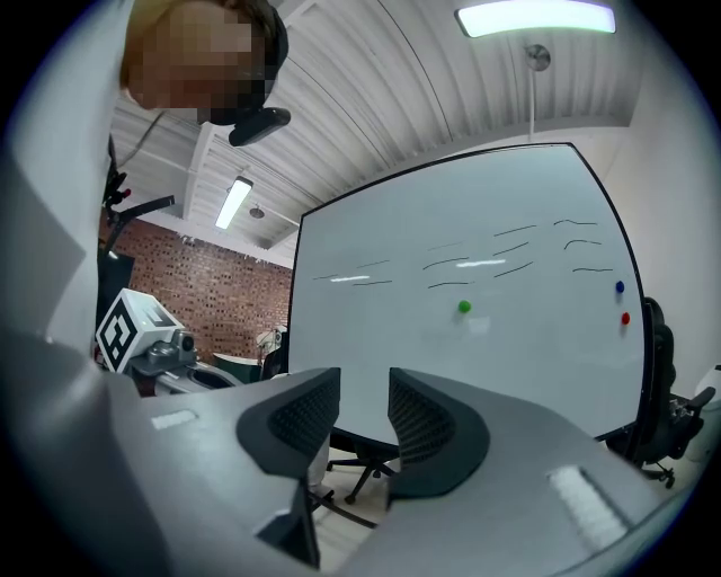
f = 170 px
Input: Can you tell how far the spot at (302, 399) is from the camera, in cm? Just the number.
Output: 6.8
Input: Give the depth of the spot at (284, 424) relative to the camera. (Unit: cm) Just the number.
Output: 5.4
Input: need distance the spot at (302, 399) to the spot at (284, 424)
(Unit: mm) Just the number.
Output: 15
